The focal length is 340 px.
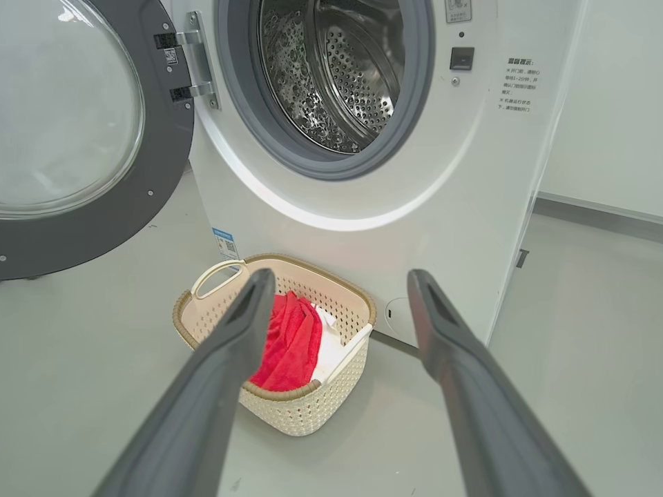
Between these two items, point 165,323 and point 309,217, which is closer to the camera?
point 309,217

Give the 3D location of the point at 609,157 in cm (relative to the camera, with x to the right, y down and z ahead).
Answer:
(62.9, -20.8, 77.2)

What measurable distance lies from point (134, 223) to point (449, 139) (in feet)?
1.510

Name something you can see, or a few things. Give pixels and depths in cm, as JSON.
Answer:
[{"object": "washing machine", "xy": [439, 206], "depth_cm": 41.8}, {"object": "basket", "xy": [300, 408], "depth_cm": 40.4}]

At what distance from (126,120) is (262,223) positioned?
24.1cm

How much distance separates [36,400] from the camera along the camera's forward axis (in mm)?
536

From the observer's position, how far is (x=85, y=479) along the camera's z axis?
42.5 centimetres

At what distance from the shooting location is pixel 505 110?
0.336m

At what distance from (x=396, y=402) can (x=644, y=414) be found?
36.4cm

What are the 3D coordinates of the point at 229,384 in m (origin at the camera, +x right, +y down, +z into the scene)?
(-0.023, 0.030, 0.073)

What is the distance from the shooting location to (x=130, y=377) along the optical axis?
57.2cm

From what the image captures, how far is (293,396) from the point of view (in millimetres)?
386

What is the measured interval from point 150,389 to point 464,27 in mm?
664

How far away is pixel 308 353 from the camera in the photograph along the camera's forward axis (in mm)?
503

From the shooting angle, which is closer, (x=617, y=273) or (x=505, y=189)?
(x=505, y=189)

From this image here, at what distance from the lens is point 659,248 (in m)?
0.798

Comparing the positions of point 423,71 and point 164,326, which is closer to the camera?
point 423,71

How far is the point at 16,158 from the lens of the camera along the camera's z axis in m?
0.385
